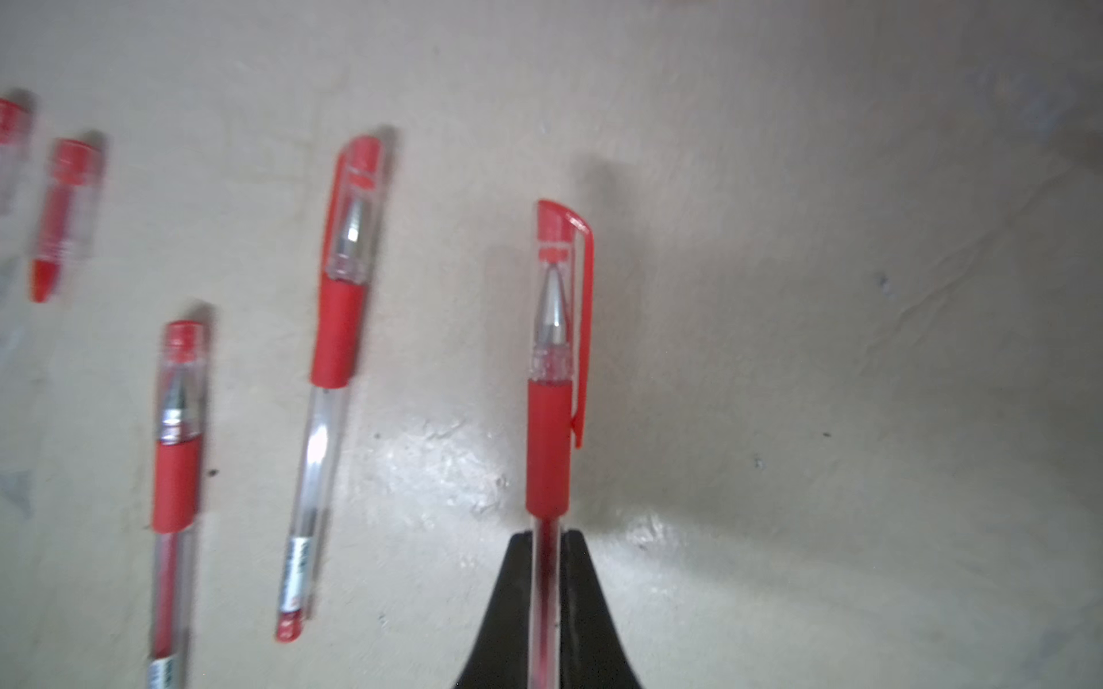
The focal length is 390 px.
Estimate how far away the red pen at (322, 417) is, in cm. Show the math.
Actual span ≈ 14.9 cm
Edge pixels: (289, 641), (364, 136)
Apparent span = sqrt((364 - 289)^2 + (641 - 136)^2) = 511 px
Depth = focal length * actual span / apparent span = 390 * 14.9 / 511 = 11.4 cm
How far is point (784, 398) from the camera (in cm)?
10.6
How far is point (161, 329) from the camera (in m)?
0.125
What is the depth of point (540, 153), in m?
0.104
